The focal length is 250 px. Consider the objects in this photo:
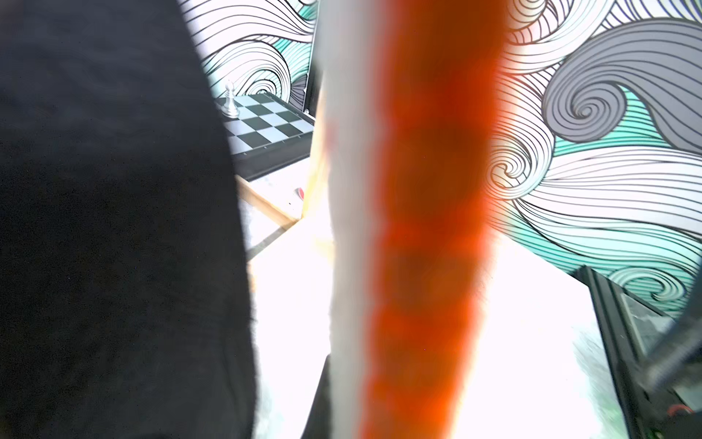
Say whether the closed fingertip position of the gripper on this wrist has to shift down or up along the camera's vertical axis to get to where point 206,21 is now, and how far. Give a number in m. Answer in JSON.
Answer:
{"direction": "up", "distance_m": 0.354}

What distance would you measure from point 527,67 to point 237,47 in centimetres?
52.2

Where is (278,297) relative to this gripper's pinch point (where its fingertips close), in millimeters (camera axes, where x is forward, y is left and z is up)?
(179, 76, -27)

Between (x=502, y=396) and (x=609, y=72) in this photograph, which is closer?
(x=502, y=396)

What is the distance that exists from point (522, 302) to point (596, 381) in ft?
0.369

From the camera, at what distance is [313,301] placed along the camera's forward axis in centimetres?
28.3

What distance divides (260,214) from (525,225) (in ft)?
1.794

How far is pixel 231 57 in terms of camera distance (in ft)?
1.491

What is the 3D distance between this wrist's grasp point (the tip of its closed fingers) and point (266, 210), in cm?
29.3

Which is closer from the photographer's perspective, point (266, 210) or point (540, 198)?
point (266, 210)

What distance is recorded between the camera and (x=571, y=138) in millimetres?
442

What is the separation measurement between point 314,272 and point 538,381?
0.978 feet

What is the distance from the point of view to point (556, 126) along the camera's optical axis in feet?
1.461

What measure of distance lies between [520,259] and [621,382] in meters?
0.195

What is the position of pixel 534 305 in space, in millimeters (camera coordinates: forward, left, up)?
(384, -295, -119)

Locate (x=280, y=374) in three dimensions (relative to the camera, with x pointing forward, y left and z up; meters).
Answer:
(0.225, 0.061, -0.129)

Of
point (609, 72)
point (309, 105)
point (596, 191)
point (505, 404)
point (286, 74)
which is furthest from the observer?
point (309, 105)

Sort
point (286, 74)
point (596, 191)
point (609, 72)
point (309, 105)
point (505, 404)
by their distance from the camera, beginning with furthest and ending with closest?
point (309, 105) → point (286, 74) → point (596, 191) → point (609, 72) → point (505, 404)

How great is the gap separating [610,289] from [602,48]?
0.399 m

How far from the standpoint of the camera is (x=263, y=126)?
444 mm

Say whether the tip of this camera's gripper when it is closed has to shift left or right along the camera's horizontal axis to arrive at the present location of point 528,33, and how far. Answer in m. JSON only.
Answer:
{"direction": "right", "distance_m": 0.308}

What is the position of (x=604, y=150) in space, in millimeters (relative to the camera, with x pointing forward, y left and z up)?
(425, -447, 120)

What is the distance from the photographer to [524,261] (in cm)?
45.7

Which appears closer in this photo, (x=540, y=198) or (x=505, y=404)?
(x=505, y=404)

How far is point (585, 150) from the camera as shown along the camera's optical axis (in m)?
0.438

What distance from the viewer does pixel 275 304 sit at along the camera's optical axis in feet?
0.883

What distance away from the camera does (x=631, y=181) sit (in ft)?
1.387
